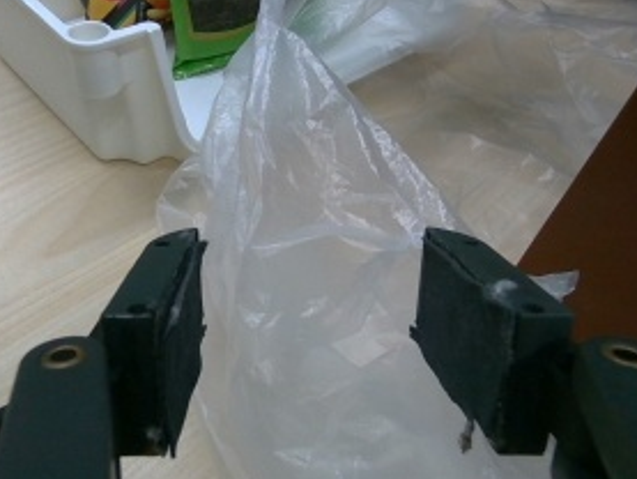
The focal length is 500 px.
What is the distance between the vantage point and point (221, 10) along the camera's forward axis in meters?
0.29

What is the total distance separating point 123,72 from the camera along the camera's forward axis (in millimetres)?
197

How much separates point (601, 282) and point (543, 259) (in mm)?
17

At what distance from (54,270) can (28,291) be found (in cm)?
1.3

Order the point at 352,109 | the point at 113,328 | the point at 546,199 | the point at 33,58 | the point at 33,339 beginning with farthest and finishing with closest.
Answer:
the point at 546,199 → the point at 33,58 → the point at 33,339 → the point at 352,109 → the point at 113,328

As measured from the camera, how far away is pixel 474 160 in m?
0.29

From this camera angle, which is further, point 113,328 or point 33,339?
point 33,339

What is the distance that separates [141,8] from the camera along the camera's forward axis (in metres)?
0.30

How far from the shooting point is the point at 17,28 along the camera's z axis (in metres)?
0.23

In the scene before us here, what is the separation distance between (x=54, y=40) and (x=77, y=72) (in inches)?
0.65

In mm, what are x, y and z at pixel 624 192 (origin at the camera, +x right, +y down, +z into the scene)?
(78, -12, 136)

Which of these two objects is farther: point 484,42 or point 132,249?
point 484,42

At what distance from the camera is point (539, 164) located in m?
0.29

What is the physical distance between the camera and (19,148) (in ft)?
0.81

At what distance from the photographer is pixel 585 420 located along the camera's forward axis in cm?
6.5

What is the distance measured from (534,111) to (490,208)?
0.07 metres

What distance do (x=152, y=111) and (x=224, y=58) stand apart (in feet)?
0.36

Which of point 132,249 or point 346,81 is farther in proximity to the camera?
point 346,81

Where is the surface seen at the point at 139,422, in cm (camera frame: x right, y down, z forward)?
(-2.6, 2.7, 7.2)

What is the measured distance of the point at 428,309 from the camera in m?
0.10

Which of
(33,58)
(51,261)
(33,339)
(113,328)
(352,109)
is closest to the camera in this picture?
(113,328)

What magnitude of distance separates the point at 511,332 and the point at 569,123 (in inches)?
9.54

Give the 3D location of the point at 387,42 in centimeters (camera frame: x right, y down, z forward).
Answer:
(4.0, -11.7, 29.9)
